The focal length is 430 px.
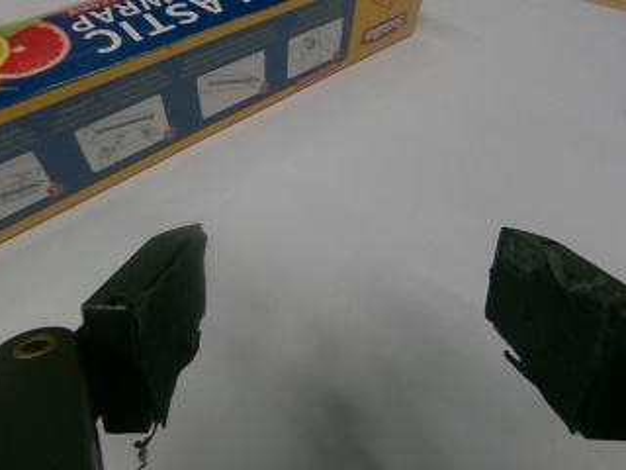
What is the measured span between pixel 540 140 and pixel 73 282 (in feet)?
0.78

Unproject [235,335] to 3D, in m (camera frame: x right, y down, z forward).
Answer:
(-0.028, 0.037, 0.154)

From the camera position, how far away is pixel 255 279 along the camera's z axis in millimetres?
168

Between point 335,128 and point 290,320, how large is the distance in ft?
0.36

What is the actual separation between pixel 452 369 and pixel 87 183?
0.548 feet

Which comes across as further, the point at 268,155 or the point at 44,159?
the point at 268,155

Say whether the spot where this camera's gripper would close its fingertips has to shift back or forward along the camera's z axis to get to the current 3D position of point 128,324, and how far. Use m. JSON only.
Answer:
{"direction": "back", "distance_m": 0.048}

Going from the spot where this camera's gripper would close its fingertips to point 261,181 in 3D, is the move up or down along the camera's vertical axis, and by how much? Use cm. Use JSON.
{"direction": "up", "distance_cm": 3.2}

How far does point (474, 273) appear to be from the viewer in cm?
17.8

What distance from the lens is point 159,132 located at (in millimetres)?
193

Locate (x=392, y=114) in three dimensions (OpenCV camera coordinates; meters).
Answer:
(0.043, -0.066, 0.234)

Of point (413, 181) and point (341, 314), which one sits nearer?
point (341, 314)

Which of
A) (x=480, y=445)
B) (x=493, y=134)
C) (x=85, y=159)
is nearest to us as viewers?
(x=480, y=445)

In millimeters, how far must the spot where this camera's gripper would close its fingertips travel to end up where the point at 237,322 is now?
62

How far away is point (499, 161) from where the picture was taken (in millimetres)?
219

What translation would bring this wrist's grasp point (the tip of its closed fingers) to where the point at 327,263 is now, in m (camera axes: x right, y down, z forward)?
(-0.001, 0.005, 0.063)

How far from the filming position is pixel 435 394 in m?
0.15

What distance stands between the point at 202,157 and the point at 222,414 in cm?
11.9

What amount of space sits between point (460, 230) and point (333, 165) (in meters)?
0.07

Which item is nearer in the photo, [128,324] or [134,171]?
[128,324]

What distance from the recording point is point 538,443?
0.461ft

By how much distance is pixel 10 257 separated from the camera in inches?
6.50

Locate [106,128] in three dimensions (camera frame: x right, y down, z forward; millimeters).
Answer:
(-86, -44, 174)

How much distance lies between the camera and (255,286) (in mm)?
166

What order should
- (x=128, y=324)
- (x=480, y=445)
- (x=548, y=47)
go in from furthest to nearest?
(x=548, y=47), (x=480, y=445), (x=128, y=324)

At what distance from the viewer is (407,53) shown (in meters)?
0.27

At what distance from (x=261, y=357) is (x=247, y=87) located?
13.5 centimetres
